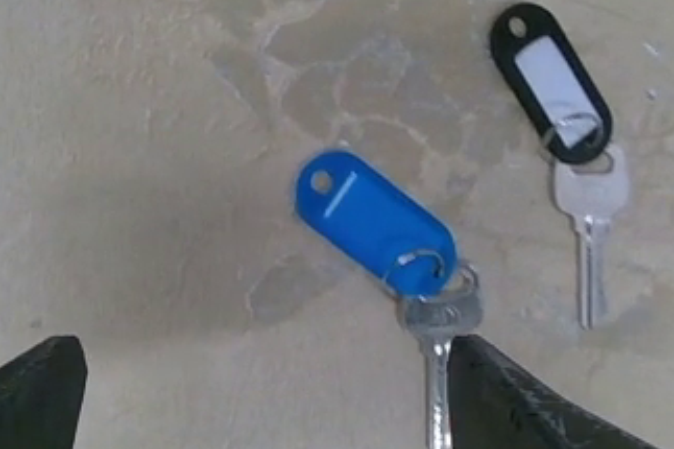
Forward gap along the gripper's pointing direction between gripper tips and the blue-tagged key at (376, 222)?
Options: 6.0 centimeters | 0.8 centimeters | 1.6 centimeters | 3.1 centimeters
6.0 centimeters
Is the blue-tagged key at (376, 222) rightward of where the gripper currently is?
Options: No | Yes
Yes
